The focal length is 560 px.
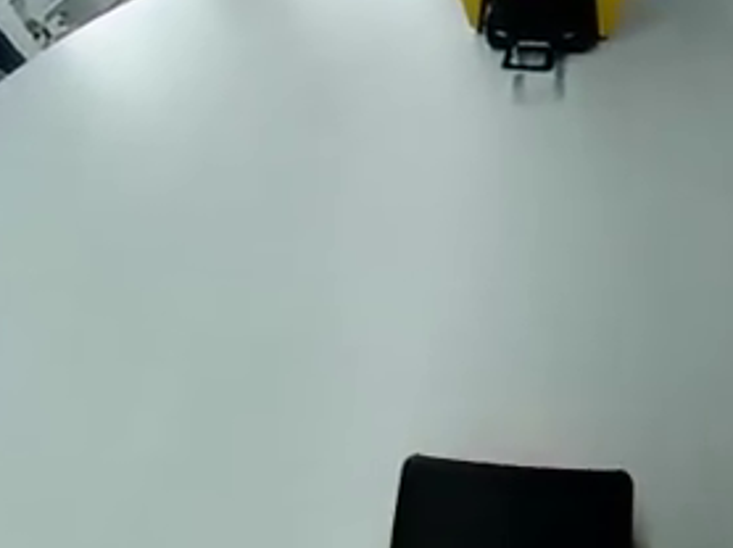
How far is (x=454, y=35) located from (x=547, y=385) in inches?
8.10

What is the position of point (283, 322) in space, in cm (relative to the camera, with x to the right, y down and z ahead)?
(-2.7, 1.5, 18.4)

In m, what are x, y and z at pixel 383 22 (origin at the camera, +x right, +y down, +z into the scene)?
(0.003, -0.149, 0.304)

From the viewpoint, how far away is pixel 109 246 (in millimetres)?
246

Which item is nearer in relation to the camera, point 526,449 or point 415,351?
point 526,449

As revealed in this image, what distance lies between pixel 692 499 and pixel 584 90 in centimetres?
17.6

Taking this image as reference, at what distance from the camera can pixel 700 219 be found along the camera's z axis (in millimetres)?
167

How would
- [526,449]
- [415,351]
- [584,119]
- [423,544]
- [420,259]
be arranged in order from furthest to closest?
[584,119] > [420,259] > [415,351] > [526,449] > [423,544]

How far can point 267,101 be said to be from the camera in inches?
10.92

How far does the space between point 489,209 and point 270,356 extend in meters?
0.088

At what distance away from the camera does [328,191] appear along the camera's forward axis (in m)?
0.218

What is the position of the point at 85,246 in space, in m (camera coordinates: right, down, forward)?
(-0.138, -0.023, 0.255)

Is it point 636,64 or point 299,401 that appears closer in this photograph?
point 299,401

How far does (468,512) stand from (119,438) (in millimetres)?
132

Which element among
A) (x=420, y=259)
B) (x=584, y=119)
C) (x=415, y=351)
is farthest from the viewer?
(x=584, y=119)

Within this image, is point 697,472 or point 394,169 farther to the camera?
point 394,169

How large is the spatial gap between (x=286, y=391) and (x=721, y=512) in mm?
129

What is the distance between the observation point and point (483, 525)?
99 mm

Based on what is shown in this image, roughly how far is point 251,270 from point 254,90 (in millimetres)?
133

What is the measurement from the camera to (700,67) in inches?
8.78

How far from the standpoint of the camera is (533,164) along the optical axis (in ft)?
0.653

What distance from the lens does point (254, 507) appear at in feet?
0.483

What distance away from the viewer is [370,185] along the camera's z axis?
0.213 m
